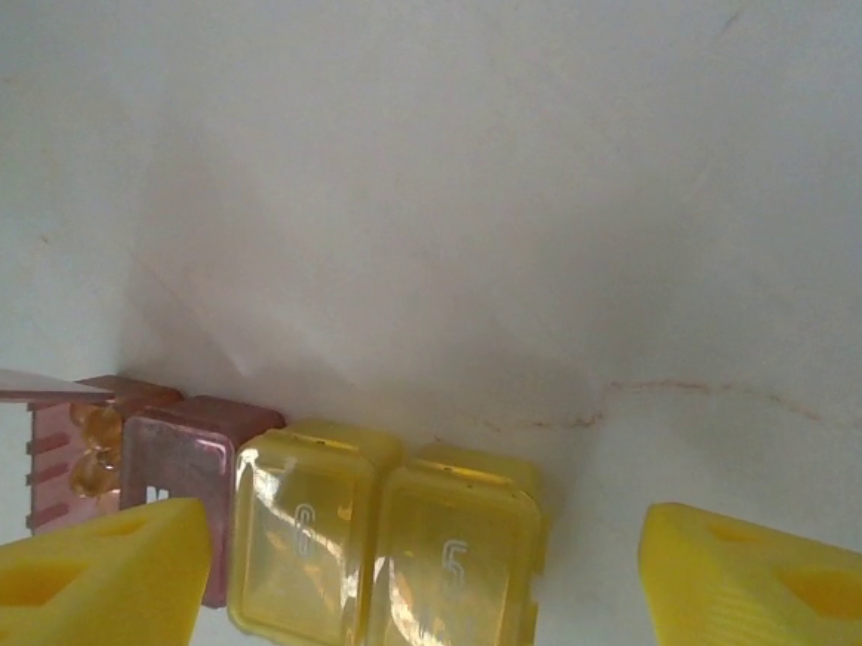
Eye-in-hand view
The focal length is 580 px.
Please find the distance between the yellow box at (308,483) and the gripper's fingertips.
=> Approximately 1.0 inches.
